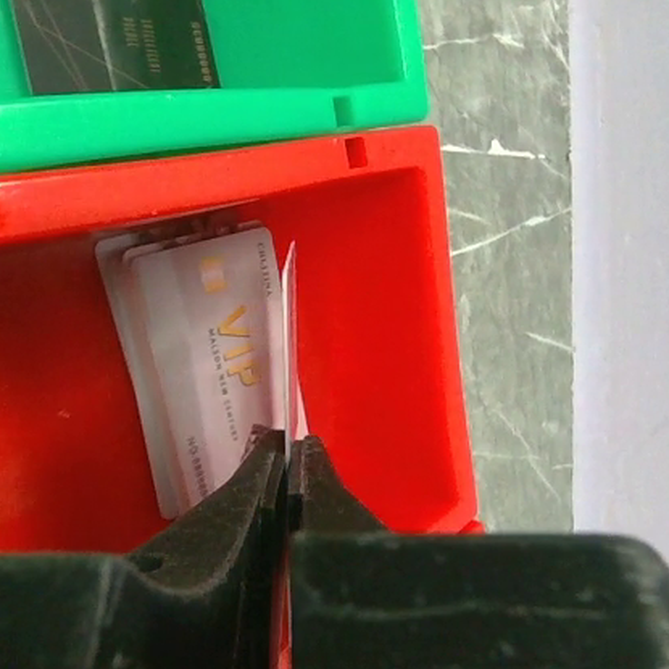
Operator: When handing tools across in bottom-to-top image order, which of the dark card at (112, 34) or the credit cards at (205, 373) passes over first?
Robot: The credit cards
Operator: Turning the camera which way, right or left, would succeed in moving the dark card at (112, 34) toward the centre of the frame?
Robot: Left
Operator: To push the dark card at (112, 34) off the nearer of the photo's left and right edges, which side of it do I poke, left or right?
Robot: Right
